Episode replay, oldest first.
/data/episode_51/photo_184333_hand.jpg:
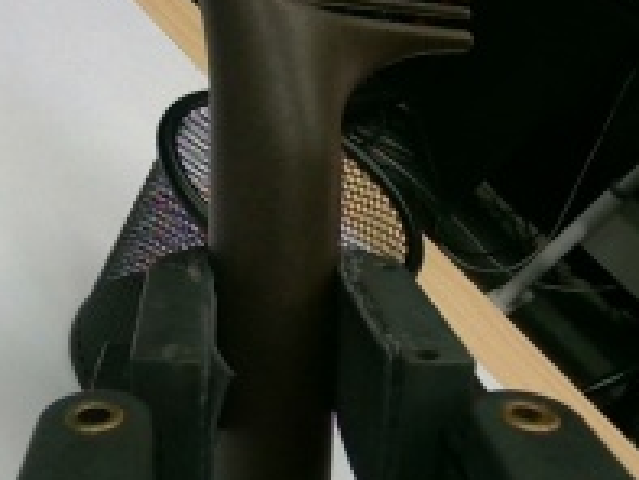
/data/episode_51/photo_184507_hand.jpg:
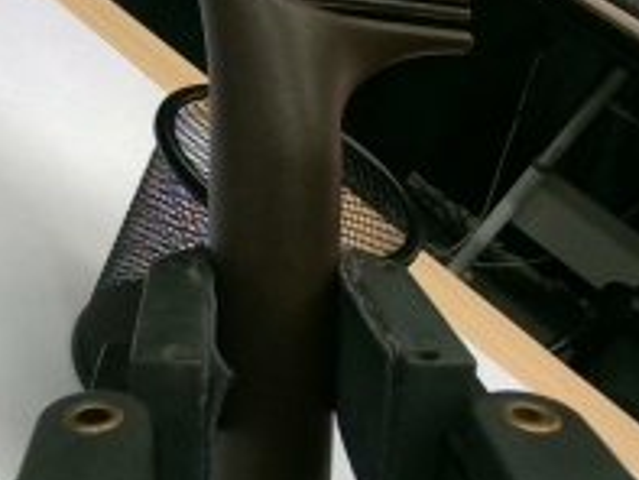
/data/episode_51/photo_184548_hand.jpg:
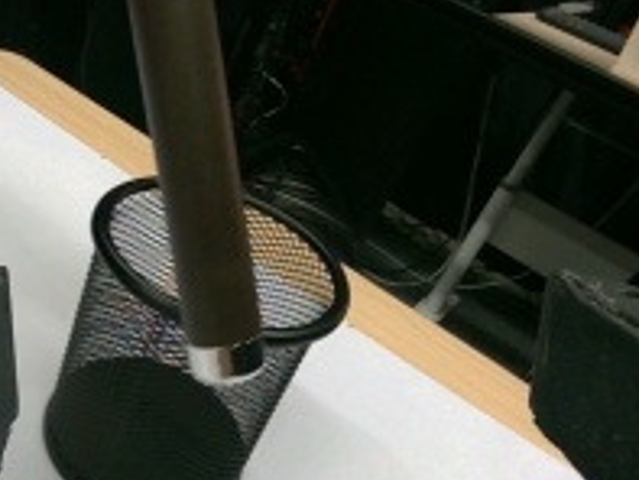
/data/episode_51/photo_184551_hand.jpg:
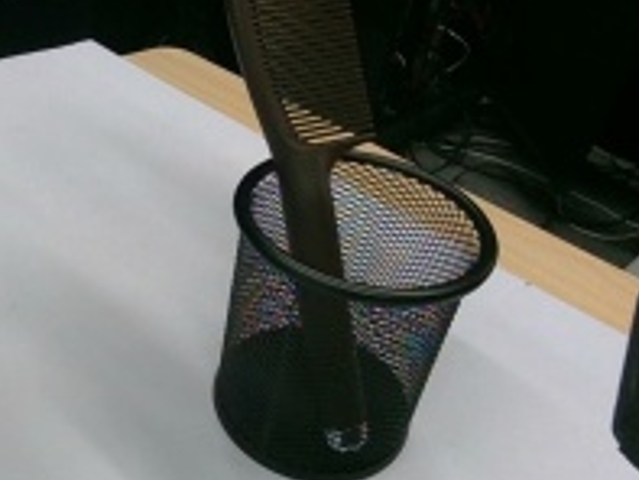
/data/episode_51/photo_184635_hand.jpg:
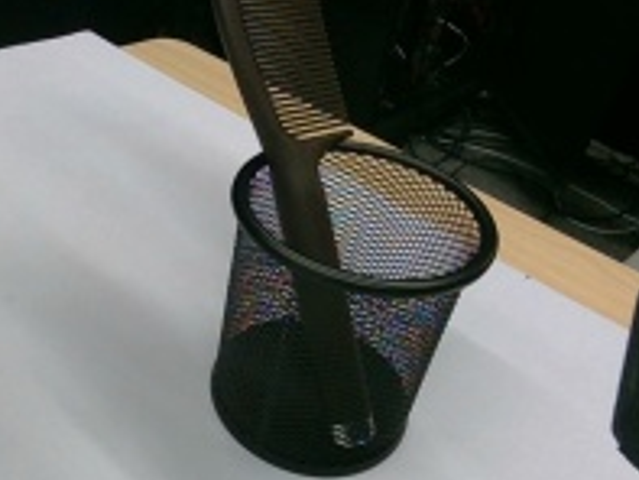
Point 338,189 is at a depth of 11.3 in.
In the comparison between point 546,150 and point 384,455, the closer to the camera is point 384,455.
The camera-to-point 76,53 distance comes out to 21.0 in.
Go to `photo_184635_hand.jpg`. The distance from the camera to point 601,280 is 17.8 in.
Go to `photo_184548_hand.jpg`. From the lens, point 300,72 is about 80.7 in away.
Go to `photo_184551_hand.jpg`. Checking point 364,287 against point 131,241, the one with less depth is point 364,287.
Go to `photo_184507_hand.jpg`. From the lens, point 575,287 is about 74.8 in away.
